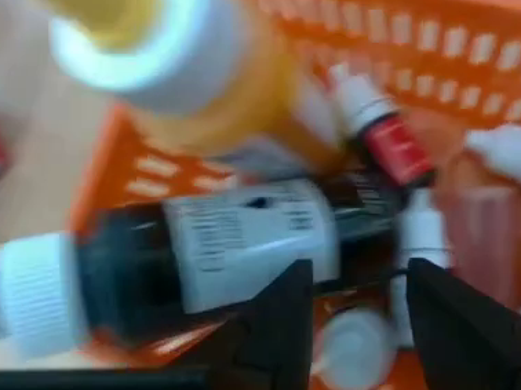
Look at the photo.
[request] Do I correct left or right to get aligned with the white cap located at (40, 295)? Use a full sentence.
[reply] Relative to the end effector, the white cap located at (40, 295) falls on the left.
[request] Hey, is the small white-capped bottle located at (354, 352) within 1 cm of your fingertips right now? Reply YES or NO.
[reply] NO.
